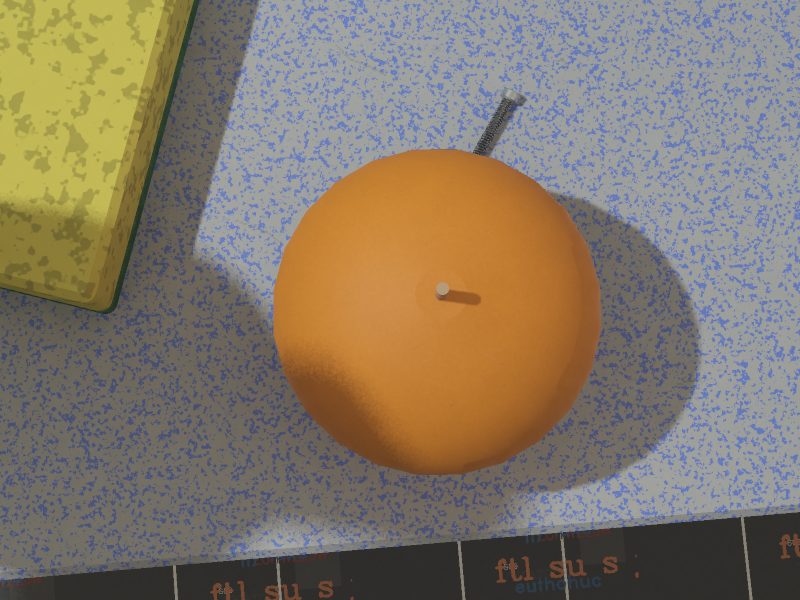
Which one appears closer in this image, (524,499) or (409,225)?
(409,225)

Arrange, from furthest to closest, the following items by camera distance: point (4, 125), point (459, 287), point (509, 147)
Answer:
point (509, 147)
point (4, 125)
point (459, 287)

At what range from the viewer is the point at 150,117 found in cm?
35.4

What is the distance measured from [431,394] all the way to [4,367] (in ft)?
0.407

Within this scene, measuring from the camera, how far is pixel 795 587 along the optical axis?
3.873 ft

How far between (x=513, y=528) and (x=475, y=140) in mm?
98

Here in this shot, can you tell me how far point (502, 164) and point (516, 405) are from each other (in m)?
0.055

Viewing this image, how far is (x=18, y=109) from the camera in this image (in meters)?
0.346

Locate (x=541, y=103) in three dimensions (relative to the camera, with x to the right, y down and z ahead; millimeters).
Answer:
(36, -50, 376)

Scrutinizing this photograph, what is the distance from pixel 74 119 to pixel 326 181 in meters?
0.066

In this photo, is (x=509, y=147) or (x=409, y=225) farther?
(x=509, y=147)

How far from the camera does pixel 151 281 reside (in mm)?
371

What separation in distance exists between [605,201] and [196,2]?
0.380 feet

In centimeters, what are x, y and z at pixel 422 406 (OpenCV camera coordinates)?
(0.5, 2.2, 30.5)

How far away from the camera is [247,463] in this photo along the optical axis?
0.365m

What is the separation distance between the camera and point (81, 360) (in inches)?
14.50

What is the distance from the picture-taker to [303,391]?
32.1 centimetres

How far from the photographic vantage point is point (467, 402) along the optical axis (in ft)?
0.999

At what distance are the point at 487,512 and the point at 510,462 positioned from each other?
0.014 meters

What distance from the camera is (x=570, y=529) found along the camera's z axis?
365 mm

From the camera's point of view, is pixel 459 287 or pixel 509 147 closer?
pixel 459 287

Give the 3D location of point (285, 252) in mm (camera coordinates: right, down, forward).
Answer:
(-26, -11, 329)

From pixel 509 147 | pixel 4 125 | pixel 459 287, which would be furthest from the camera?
pixel 509 147
